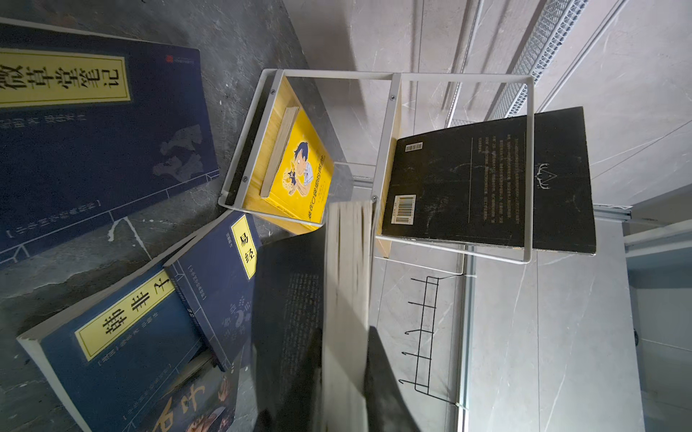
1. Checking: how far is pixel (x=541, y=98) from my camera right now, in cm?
48.8 cm
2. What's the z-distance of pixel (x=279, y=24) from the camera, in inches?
15.4 in
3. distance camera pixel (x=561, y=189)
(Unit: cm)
24.3 cm
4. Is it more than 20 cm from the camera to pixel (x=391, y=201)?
yes
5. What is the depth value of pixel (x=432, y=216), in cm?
29.7 cm
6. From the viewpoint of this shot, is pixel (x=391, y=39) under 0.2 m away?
no
